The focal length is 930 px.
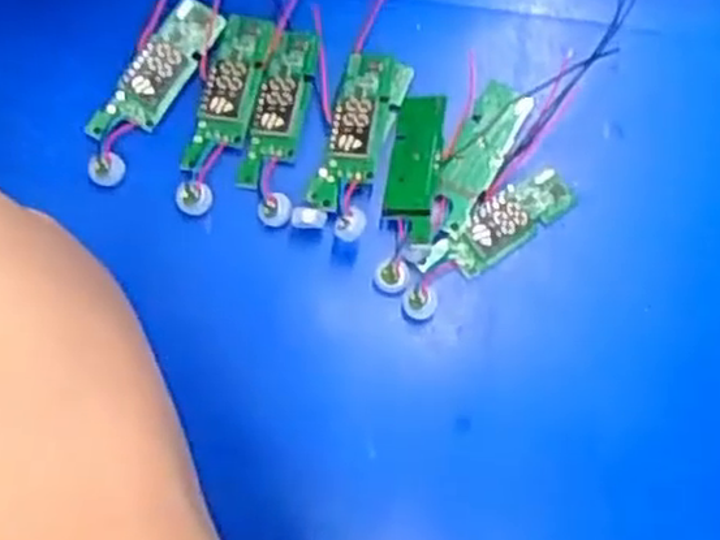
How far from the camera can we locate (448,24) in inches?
9.54

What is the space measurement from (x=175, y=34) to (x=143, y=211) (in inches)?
1.77

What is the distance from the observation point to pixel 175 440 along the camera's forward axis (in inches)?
5.77

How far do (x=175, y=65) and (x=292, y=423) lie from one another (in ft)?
0.302

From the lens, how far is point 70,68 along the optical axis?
0.825 ft

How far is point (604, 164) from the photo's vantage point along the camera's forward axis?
0.231 metres

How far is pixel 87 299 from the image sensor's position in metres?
0.153

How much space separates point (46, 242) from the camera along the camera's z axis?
0.515ft

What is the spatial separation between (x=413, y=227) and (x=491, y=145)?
3.1cm

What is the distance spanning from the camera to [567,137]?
0.230m

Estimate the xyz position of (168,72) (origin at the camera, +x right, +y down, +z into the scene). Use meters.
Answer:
(-0.047, -0.048, 0.231)

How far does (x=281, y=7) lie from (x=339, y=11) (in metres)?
0.016

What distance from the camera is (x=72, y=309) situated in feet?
0.491

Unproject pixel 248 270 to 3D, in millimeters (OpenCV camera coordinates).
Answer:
(-27, 0, 229)

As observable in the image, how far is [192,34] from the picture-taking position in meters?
0.234

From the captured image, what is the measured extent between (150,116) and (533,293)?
10.4cm

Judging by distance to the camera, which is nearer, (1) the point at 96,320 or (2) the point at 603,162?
(1) the point at 96,320

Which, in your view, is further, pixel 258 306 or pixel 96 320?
pixel 258 306

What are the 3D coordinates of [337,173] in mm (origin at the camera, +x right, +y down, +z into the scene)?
(-5, -23, 224)

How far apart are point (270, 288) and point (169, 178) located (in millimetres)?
36

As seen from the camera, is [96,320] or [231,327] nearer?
[96,320]
